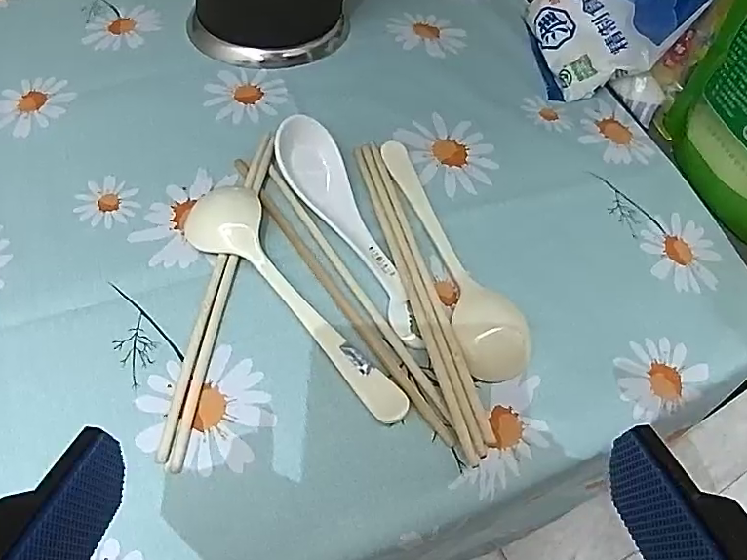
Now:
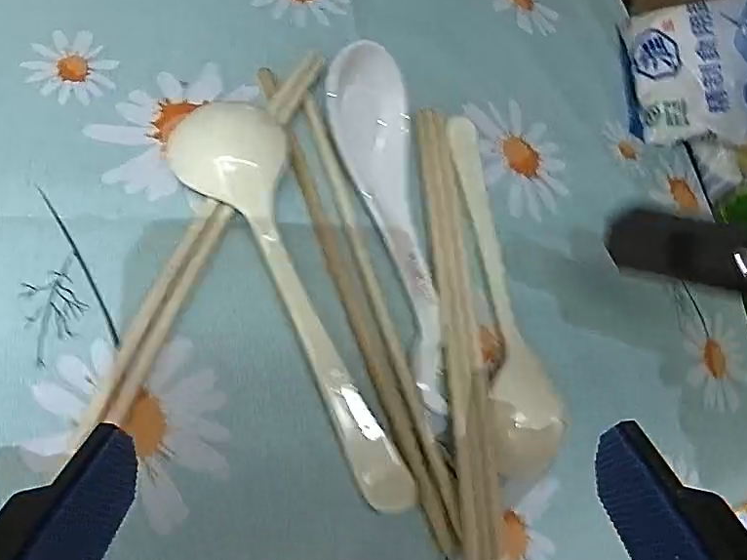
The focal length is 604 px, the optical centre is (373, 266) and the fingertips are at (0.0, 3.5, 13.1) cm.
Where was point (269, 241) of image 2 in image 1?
[266, 269]
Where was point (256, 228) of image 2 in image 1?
[256, 263]
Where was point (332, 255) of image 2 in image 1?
[313, 264]
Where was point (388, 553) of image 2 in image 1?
[403, 452]
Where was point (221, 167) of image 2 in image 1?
[224, 232]
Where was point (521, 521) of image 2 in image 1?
[512, 412]
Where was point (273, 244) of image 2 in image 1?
[269, 270]
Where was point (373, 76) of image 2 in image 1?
[308, 137]
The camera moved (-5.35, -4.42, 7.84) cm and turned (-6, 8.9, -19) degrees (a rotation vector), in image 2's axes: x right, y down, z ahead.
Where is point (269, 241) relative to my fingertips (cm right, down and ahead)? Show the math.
Match in image 1: (266, 269)
Lens distortion: small
Corrected for the turn = (266, 269) rotated by (6, -8.9, 19) degrees = (182, 153)
Disparity in y = 153 - 241 = -88 px
Pixels from centre = 153 - 266 = -113 px
Depth = (focal length * move down - pixels from centre * move ahead) / disparity = (604 * (-4.42) - (-113) * 7.84) / (-88) = (-2669.68 - (-885.92)) / (-88) = -1783.76 / (-88) = 20.3 cm
Right of the camera = (x - centre x) * depth / focal length = (269 - 373) * 20.3 / 604 = -3.5 cm
Down from the camera = (y - centre y) * depth / focal length = (241 - 266) * 20.3 / 604 = -0.8 cm
From the fingertips = (right, down, depth) - fingertips = (-3.5, -0.8, 20.3) - (0.0, 3.5, 13.1) = (-3.5, -4.3, 7.2) cm
Between the fingers? no
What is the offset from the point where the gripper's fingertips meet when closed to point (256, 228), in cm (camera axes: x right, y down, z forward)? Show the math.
Match in image 1: (256, 263)
Lens distortion: small
Corrected for the turn = (256, 263) rotated by (6, -8.9, 19) degrees = (173, 143)
Disparity in y = 143 - 228 = -85 px
Pixels from centre = 143 - 266 = -123 px
Depth = (focal length * move down - pixels from centre * move ahead) / disparity = (604 * (-4.42) - (-123) * 7.84) / (-85) = (-2669.68 - (-964.32)) / (-85) = -1705.36 / (-85) = 20.1 cm
Right of the camera = (x - centre x) * depth / focal length = (256 - 373) * 20.1 / 604 = -3.9 cm
Down from the camera = (y - centre y) * depth / focal length = (228 - 266) * 20.1 / 604 = -1.3 cm
From the fingertips = (right, down, depth) - fingertips = (-3.9, -1.3, 20.1) - (0.0, 3.5, 13.1) = (-3.9, -4.8, 7.0) cm
Between the fingers? no
